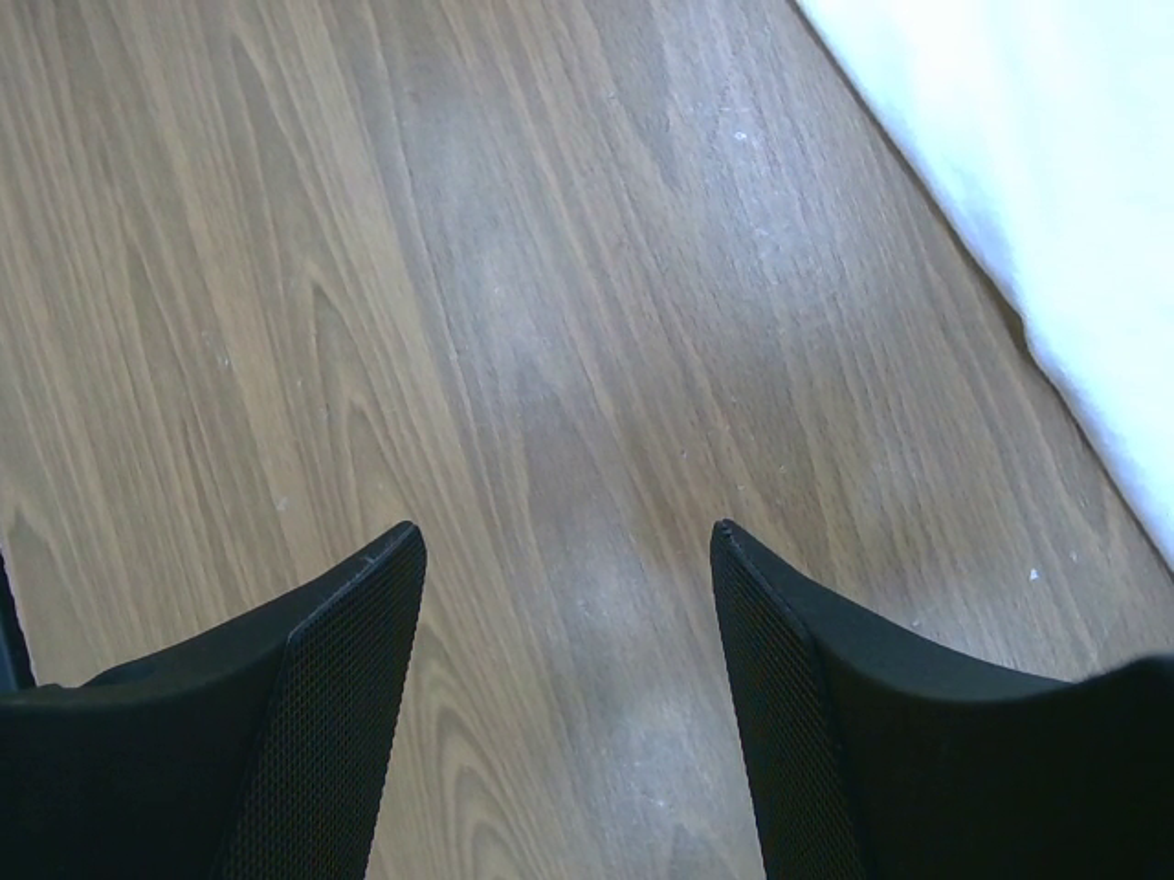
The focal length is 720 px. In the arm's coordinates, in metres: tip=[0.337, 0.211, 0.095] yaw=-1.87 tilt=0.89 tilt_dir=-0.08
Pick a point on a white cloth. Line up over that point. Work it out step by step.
White cloth: at (1030, 109)
Where the gripper would land: (638, 503)
Gap right in the image ≈ 0.108 m
Gap up in the image ≈ 0.105 m
Image right, in the arm's axes = (cos(yaw), sin(yaw)) = (cos(-1.87), sin(-1.87)) = (-0.295, -0.956)
Image up, in the arm's axes = (-sin(yaw), cos(yaw)) = (0.956, -0.295)
Move = gap right × image right + gap up × image up = 0.108 × (-0.295, -0.956) + 0.105 × (0.956, -0.295) = (0.069, -0.134) m
Target = tip + move = (0.337, 0.211) + (0.069, -0.134) = (0.406, 0.077) m
Distance to move = √(0.069² + (-0.134)²) = 0.151 m
Lined up to begin with (within 0.02 m)? 0.151 ≥ 0.02, so no
